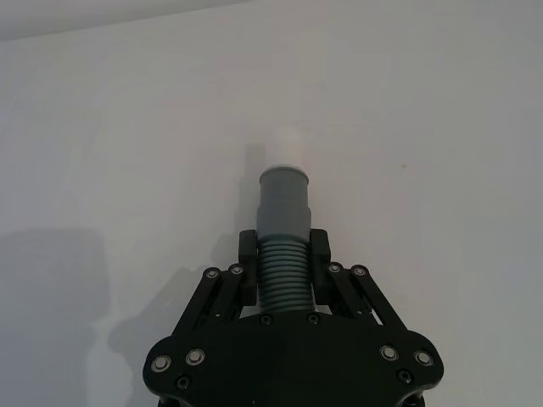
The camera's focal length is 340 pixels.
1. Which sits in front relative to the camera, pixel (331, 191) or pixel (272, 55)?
Pixel (331, 191), by the look of it.
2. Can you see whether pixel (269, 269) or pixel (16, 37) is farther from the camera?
Pixel (16, 37), I'd say.
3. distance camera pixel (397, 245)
Looks like 186 mm.
